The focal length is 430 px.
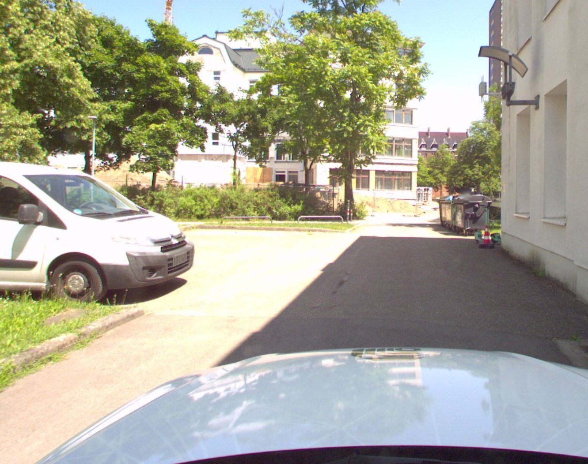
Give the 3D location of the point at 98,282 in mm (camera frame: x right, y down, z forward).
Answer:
(-2418, 610, 6262)

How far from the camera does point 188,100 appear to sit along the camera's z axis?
2306 centimetres

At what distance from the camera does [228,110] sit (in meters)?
21.2

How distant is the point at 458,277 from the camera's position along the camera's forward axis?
23.6 ft

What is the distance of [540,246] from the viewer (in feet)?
23.9

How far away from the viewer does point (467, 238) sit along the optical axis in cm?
1305

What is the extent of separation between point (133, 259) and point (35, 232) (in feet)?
4.14

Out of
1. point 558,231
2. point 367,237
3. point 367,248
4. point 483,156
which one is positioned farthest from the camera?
point 483,156

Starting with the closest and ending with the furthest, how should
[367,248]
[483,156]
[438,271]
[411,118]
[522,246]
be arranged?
[438,271]
[522,246]
[367,248]
[411,118]
[483,156]

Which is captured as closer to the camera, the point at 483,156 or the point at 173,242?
the point at 173,242

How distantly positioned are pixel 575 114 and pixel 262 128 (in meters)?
18.5

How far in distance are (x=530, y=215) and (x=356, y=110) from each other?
45.5 ft

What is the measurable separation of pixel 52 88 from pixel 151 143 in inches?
188

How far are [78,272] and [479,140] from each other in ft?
192

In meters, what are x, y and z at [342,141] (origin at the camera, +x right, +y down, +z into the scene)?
(2.50, -4.45, 21.02)

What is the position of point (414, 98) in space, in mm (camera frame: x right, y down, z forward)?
(7149, -7757, 23783)

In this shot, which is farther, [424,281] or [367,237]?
[367,237]

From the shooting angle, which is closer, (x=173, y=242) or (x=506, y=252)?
(x=173, y=242)

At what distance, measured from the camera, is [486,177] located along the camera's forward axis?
57358mm

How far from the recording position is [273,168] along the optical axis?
5673 centimetres

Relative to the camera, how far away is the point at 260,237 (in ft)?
45.3

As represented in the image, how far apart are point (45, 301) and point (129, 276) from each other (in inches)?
34.5

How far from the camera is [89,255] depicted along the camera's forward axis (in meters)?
6.21
